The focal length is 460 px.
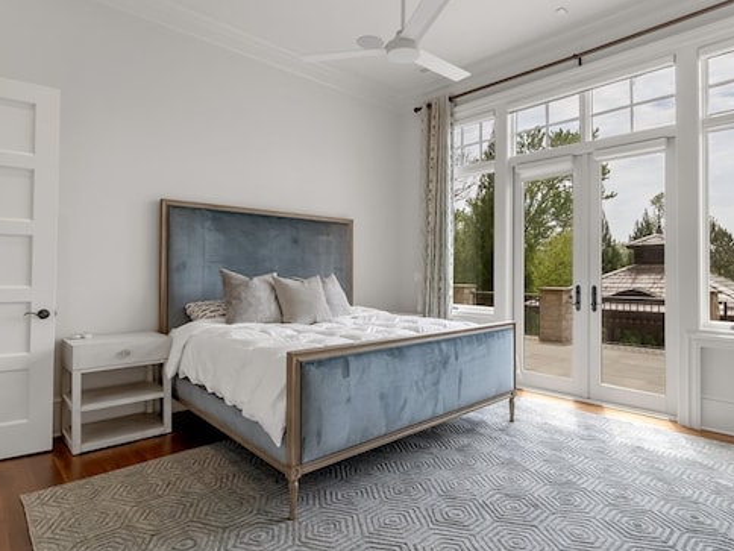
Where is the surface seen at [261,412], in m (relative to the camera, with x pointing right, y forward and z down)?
(-0.51, 2.30, 0.67)

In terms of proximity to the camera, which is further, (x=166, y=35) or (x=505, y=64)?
(x=505, y=64)

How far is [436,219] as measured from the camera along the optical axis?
194 inches

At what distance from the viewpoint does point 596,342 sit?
391cm

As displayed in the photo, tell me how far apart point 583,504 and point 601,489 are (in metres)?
0.22

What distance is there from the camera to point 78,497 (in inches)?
92.9

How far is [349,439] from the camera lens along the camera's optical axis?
7.79ft

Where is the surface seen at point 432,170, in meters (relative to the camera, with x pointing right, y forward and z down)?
(0.72, 4.99, -1.14)

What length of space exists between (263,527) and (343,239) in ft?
10.4

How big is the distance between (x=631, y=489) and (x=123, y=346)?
3.13 meters

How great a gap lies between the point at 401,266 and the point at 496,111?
6.52ft

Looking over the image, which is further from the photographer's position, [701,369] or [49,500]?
[701,369]

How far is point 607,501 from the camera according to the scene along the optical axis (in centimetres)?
222

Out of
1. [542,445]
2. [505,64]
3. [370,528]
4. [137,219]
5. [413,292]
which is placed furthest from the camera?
[413,292]

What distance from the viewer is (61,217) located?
3.25 m

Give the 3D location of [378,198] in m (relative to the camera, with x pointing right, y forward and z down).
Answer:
(0.14, 5.29, -0.89)

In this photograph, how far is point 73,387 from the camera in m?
2.96

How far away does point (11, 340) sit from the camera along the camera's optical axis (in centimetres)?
289

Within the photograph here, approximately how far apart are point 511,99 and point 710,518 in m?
3.71

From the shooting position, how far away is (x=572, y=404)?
12.7 feet

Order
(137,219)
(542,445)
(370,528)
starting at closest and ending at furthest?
(370,528) < (542,445) < (137,219)

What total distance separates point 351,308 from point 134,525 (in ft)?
8.11

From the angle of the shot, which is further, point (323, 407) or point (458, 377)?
point (458, 377)
